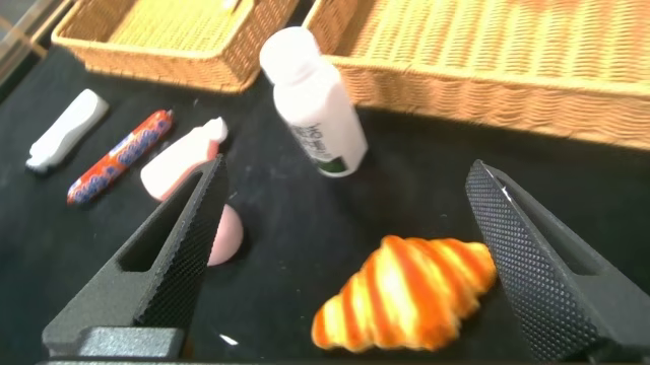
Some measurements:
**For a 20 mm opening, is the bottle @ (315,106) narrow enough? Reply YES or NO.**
NO

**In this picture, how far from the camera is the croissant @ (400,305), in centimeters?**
22.5 cm

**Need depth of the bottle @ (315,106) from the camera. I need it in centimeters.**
24.7 cm

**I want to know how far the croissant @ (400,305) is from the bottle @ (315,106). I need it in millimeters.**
154 mm

